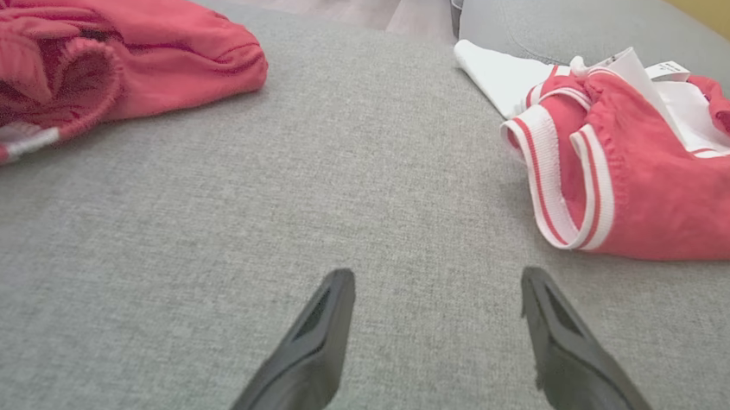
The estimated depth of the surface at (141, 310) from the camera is 14.9 cm.
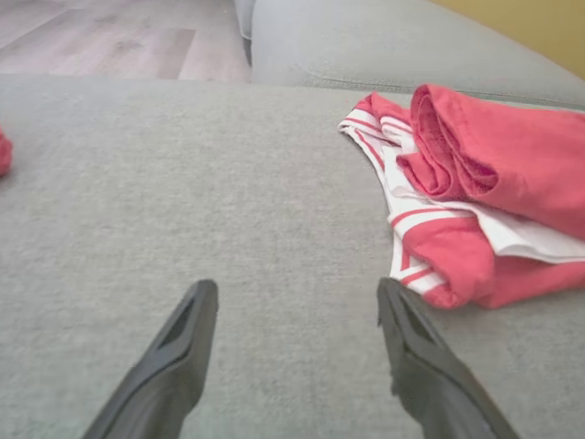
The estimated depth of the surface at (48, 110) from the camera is 29.3 cm.
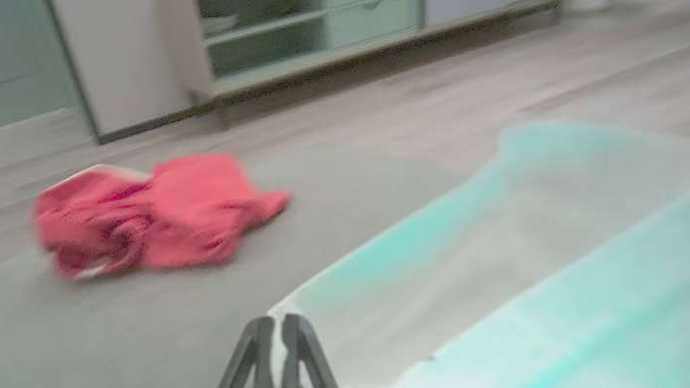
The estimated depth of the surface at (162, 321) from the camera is 29.7 cm.
